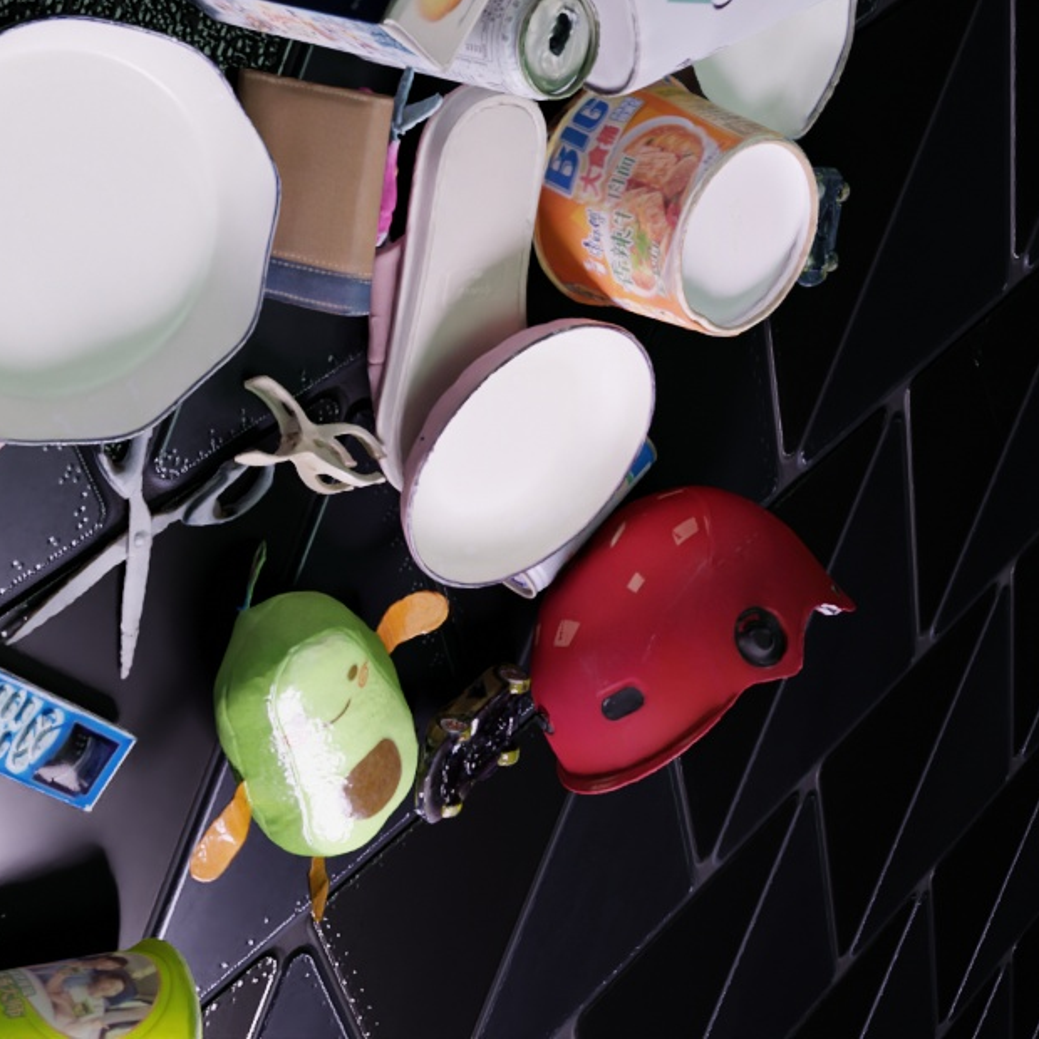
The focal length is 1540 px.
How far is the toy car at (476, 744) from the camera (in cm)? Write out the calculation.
Edge pixels: (414, 806), (532, 695)
Real size ≈ 11.0 cm
Size in pixels = √((532 - 414)² + (806 - 695)²) = 162 px
Depth = focal length · real size / size in pixels = 1540 · 11.0 / 162 = 104.6 cm
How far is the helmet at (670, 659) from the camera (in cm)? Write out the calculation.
Edge pixels: (547, 743), (813, 555)
Real size ≈ 22.5 cm
Size in pixels = √((813 - 547)² + (743 - 555)²) = 326 px
Depth = focal length · real size / size in pixels = 1540 · 22.5 / 326 = 106.3 cm
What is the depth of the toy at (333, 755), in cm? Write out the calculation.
Edge pixels: (395, 601), (313, 921)
Real size ≈ 20.1 cm
Size in pixels = √((395 - 313)² + (921 - 601)²) = 330 px
Depth = focal length · real size / size in pixels = 1540 · 20.1 / 330 = 93.8 cm
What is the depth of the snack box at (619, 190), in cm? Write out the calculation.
Edge pixels: (666, 79), (666, 322)
Real size ≈ 15.6 cm
Size in pixels = 322 - 79 = 243 px
Depth = focal length · real size / size in pixels = 1540 · 15.6 / 243 = 98.9 cm
